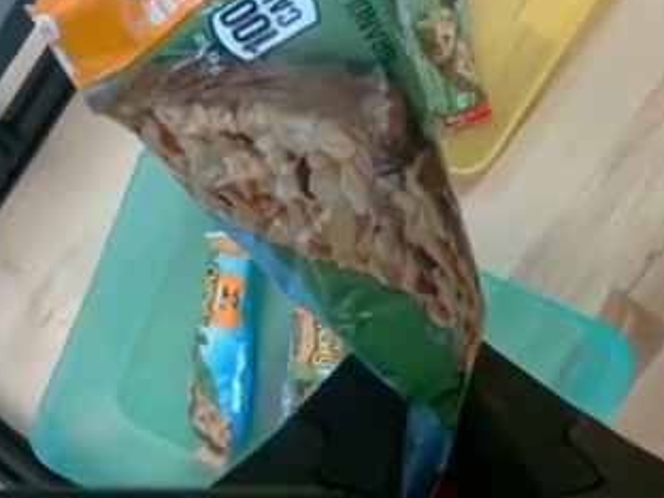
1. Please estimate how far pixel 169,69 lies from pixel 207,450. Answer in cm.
Approximately 35.1 centimetres.
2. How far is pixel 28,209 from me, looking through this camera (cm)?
Close to 43.0 centimetres.
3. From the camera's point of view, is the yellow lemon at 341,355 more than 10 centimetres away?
I don't see a yellow lemon.
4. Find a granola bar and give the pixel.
292,128
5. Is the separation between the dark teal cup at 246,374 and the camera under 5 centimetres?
I don't see a dark teal cup.
